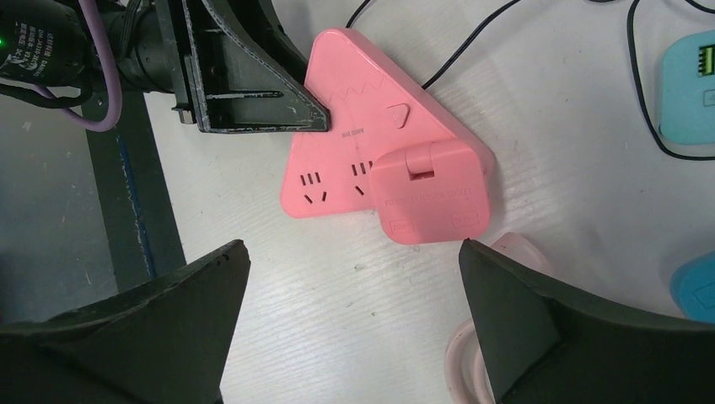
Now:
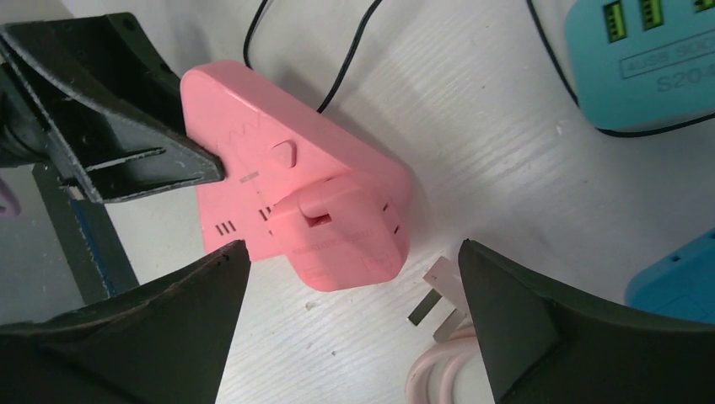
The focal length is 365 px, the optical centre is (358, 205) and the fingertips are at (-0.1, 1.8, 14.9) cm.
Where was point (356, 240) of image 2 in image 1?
[452, 196]
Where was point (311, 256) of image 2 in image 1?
[403, 208]
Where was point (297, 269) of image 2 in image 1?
[382, 220]
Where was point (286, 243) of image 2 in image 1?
[379, 194]
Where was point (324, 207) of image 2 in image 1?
[430, 163]
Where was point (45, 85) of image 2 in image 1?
[202, 14]
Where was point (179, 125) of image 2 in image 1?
[298, 76]
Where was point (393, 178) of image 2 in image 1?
[486, 155]
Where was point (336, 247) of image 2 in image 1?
[430, 202]
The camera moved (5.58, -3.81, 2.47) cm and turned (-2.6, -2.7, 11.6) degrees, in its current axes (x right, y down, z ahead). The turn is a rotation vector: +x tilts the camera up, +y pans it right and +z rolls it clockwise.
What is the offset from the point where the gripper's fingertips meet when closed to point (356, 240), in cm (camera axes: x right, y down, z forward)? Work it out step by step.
Match in image 1: (452, 196)
Lens distortion: small
Without the rotation = (452, 196) rotated by (2.6, 2.7, -11.6) degrees = (465, 158)
Disparity in x = 465 − 356 = 109 px
Pixels from centre = 465 − 358 = 107 px
Depth = (focal length × move right − pixels from centre × move ahead) / disparity = (365 × 5.58 − 107 × 2.47) / 109 = (2036.7 − 264.29) / 109 = 1772.41 / 109 = 16.3 cm
Right of the camera = (x − centre x) × depth / focal length = (356 − 358) × 16.3 / 365 = -0.1 cm
Down from the camera = (y − centre y) × depth / focal length = (240 − 205) × 16.3 / 365 = 1.6 cm
From the fingertips = (right, down, depth) − fingertips = (-0.1, 1.6, 16.3) − (-0.1, 1.8, 14.9) = (0.0, -0.2, 1.4) cm
Between the fingers? maybe
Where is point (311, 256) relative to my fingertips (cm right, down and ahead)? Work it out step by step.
Match in image 1: (403, 208)
Lens distortion: small
Without the rotation = (403, 208) rotated by (2.6, 2.7, -11.6) degrees = (419, 181)
Disparity in x = 419 − 311 = 108 px
Pixels from centre = 419 − 358 = 61 px
Depth = (focal length × move right − pixels from centre × move ahead) / disparity = (365 × 5.58 − 61 × 2.47) / 108 = (2036.7 − 150.67) / 108 = 1886.03 / 108 = 17.5 cm
Right of the camera = (x − centre x) × depth / focal length = (311 − 358) × 17.5 / 365 = -2.3 cm
Down from the camera = (y − centre y) × depth / focal length = (256 − 205) × 17.5 / 365 = 2.4 cm
From the fingertips = (right, down, depth) − fingertips = (-2.3, 2.4, 17.5) − (-0.1, 1.8, 14.9) = (-2.2, 0.6, 2.6) cm
Between the fingers? no
